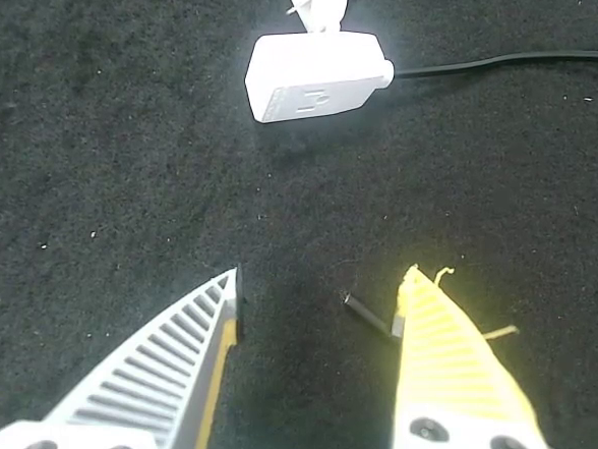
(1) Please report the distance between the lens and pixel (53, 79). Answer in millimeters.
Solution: 184 millimeters
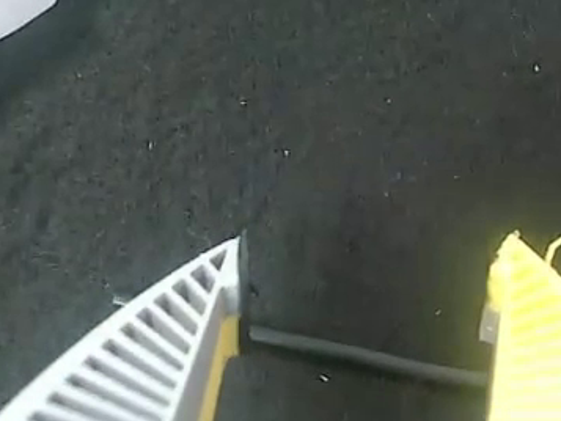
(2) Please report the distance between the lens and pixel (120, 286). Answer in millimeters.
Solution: 182 millimeters
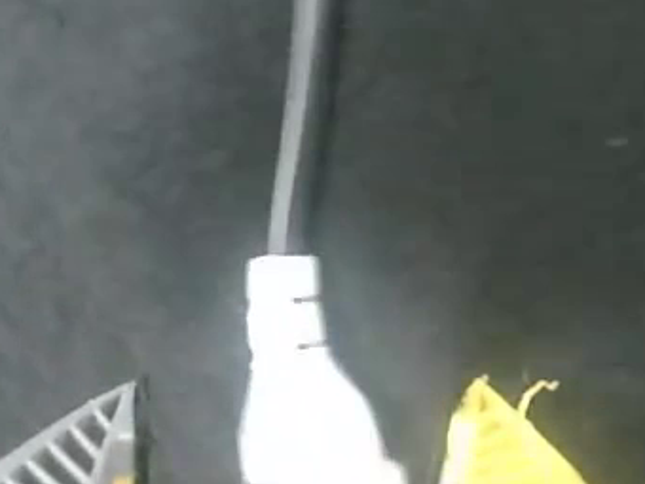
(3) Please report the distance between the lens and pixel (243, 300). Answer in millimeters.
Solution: 132 millimeters
